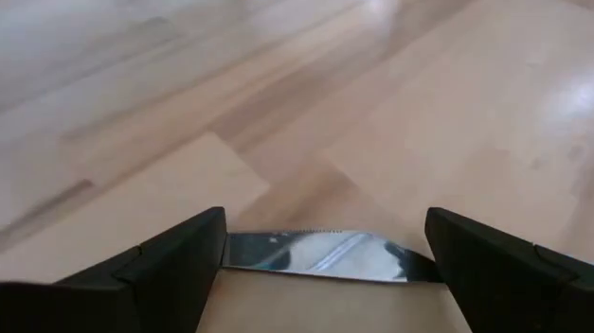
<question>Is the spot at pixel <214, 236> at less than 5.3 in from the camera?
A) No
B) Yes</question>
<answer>B) Yes</answer>
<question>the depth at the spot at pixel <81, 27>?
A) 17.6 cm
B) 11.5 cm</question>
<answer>A) 17.6 cm</answer>
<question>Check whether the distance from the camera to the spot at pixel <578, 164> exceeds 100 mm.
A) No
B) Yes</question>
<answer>B) Yes</answer>
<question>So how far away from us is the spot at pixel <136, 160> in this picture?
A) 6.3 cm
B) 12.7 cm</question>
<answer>B) 12.7 cm</answer>
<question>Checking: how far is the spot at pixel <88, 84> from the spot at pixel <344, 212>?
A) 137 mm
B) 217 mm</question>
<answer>A) 137 mm</answer>
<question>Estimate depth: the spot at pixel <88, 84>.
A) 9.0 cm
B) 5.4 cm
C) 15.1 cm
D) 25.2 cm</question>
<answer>C) 15.1 cm</answer>
